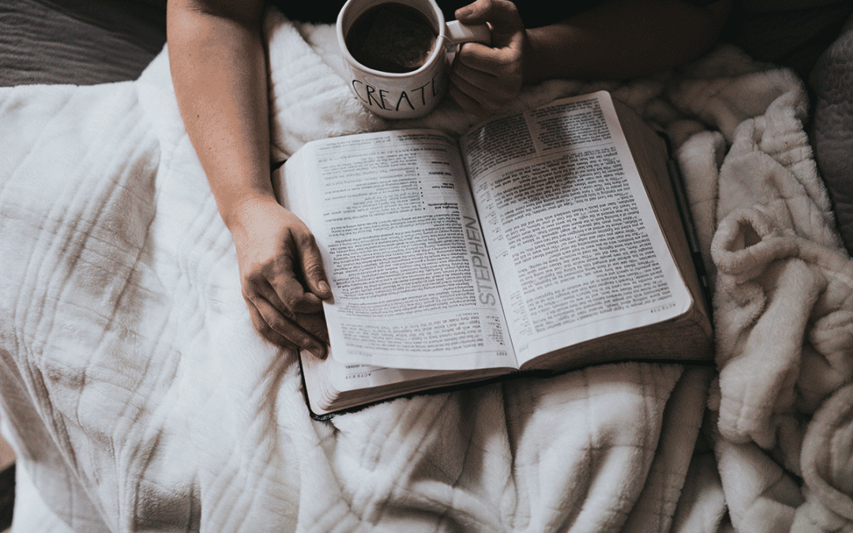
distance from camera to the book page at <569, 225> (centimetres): 45.1
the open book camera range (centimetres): 46.6
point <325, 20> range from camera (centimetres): 53.3
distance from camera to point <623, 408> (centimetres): 43.0
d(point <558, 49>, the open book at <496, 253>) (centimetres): 17.7
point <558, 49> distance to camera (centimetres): 48.8
